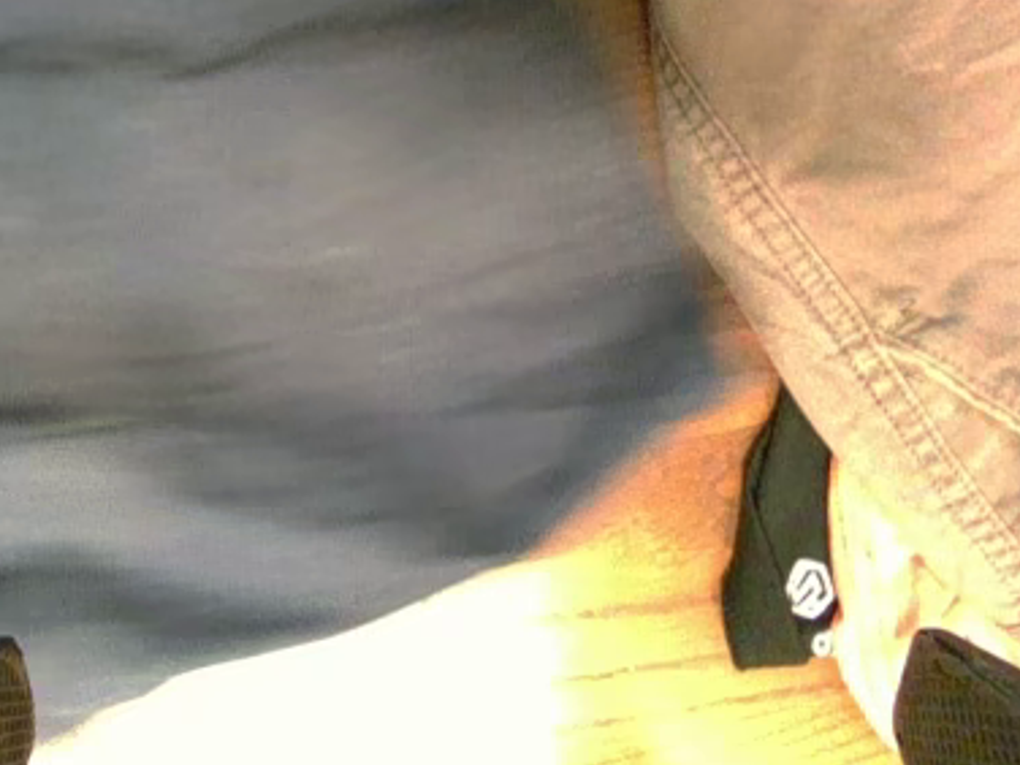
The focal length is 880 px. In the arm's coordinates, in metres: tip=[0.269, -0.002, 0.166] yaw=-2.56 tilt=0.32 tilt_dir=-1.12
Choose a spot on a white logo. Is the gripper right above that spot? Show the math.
White logo: pixel (809, 592)
Spot straight below the gripper: (434, 432)
Gap right in the picture ≈ 0.116 m
Gap up in the picture ≈ -0.049 m
Picture right, in the arm's axes = (cos(yaw), sin(yaw)) = (cos(-2.56), sin(-2.56)) = (-0.836, -0.549)
Picture up, in the arm's axes = (-sin(yaw), cos(yaw)) = (0.549, -0.836)
Move = gap right × picture right + gap up × picture up = 0.116 × (-0.836, -0.549) + (-0.049) × (0.549, -0.836) = (-0.124, -0.023) m
Target = tip + move = (0.269, -0.002) + (-0.124, -0.023) = (0.145, -0.025) m
Distance to move = √((-0.124)² + (-0.023)²) = 0.126 m
Lined up (within 0.02 m)? 0.126 ≥ 0.02, so no
